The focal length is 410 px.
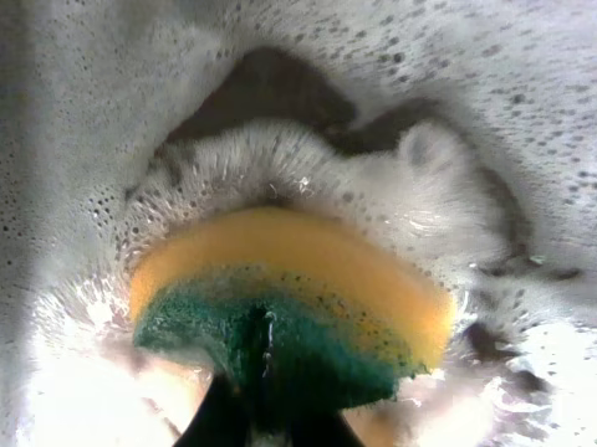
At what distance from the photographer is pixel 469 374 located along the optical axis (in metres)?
0.09

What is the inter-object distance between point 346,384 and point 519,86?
0.205 ft

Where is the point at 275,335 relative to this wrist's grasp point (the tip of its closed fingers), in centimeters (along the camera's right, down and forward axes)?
(0.2, -1.4, -2.4)

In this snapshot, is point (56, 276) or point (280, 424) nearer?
point (280, 424)

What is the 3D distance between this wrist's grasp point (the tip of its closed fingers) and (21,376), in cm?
6.2

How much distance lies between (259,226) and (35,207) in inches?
1.99

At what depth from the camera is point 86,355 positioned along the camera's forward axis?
9.2 centimetres

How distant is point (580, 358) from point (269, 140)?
0.08 meters

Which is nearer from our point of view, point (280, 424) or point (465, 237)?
point (280, 424)

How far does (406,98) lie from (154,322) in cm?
6.7

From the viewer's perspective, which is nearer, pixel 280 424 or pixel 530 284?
pixel 280 424

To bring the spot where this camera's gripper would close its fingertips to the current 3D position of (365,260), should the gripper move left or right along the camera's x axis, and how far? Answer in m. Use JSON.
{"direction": "right", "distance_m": 0.019}

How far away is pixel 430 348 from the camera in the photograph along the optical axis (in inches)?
3.31

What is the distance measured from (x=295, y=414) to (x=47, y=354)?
6.7 cm

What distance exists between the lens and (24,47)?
0.254 ft

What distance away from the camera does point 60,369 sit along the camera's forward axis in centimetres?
9.4

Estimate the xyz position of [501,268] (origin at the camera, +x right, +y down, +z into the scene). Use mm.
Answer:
(40, 9, 82)

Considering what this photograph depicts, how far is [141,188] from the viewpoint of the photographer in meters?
0.08

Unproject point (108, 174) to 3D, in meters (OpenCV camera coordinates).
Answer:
(-0.039, -0.010, 0.082)

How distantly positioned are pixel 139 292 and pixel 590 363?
0.312ft

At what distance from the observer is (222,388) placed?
72mm

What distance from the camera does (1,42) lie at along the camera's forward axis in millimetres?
77

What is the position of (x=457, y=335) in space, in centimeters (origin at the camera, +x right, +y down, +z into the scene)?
(3.3, 2.4, 8.6)

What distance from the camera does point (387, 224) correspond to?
8.2 cm
